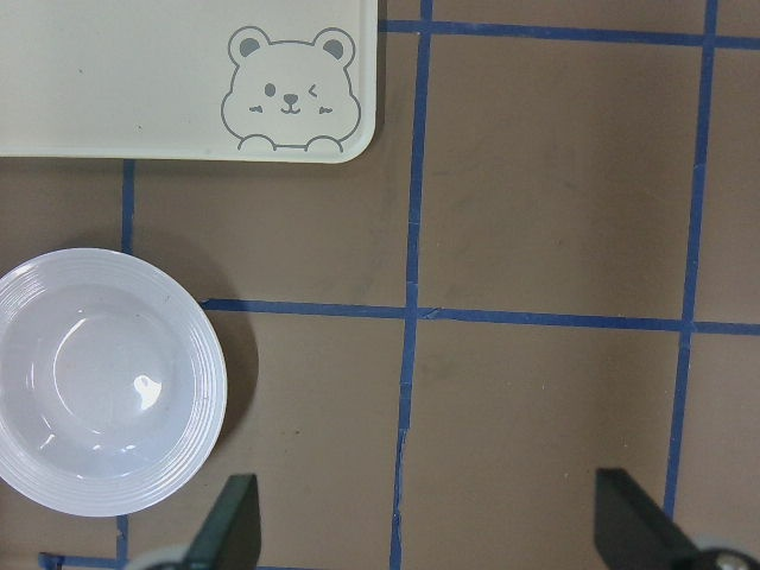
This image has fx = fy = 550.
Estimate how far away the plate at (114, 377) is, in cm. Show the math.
True size ≈ 22.1 cm
Opposite edges: (113, 252), (113, 514)
Size in pixels = 514 - 252 = 262 px
Depth = focal length * true size / size in pixels = 550 * 22.1 / 262 = 46.4 cm
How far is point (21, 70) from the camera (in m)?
0.459
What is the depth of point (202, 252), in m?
0.472
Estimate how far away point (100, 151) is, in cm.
46.2
